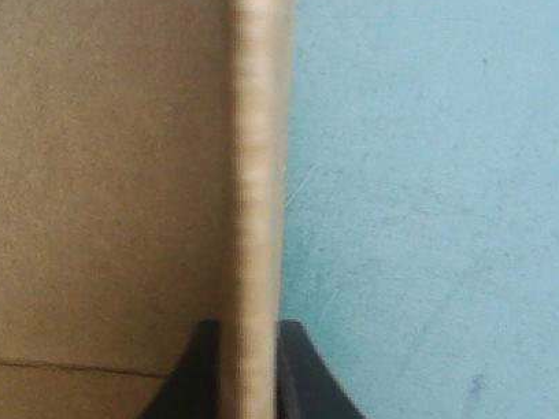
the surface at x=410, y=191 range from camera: 0.308 metres.
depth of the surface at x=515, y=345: 0.304 metres.
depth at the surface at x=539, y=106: 0.315 metres.
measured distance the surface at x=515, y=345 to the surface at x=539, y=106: 0.108 metres.
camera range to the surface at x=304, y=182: 0.307 metres.
